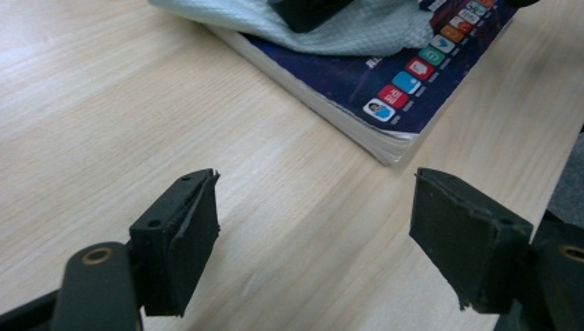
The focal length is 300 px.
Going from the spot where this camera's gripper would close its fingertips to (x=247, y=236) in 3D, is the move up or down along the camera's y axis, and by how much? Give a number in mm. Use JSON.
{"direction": "down", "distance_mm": 20}

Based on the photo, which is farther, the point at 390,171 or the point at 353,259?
the point at 390,171

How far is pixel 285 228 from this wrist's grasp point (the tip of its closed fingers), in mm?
23

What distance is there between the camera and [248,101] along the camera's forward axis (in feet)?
0.49

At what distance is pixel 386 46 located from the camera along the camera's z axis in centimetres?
15.7

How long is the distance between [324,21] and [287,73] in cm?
3.4

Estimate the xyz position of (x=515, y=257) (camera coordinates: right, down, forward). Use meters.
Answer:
(0.046, 0.019, 0.061)

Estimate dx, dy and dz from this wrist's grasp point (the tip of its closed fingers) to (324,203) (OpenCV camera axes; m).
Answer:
(0.004, 0.009, 0.016)

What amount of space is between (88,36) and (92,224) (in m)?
0.10

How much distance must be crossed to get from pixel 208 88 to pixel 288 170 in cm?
5.8

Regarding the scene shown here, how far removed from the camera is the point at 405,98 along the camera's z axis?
0.486 feet

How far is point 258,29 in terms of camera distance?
0.488ft

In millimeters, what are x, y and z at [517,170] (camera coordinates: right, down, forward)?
(117, 2, 154)

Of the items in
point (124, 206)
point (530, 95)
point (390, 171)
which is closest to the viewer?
point (124, 206)

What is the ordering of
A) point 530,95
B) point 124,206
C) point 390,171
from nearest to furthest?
point 124,206 → point 390,171 → point 530,95

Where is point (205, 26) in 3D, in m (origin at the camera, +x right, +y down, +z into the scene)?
(-0.047, -0.076, 0.163)

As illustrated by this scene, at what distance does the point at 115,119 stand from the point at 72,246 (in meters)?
0.06

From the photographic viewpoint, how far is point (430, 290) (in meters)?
0.12

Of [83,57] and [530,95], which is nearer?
[83,57]

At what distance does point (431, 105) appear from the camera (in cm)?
14.7

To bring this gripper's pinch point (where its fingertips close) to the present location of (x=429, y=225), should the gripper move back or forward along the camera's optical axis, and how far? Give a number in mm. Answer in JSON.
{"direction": "back", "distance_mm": 31}

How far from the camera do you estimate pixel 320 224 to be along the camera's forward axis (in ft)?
0.41

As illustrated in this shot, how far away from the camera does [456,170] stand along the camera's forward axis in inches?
5.83

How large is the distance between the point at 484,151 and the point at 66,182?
7.67 inches

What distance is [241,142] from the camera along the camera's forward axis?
137 mm
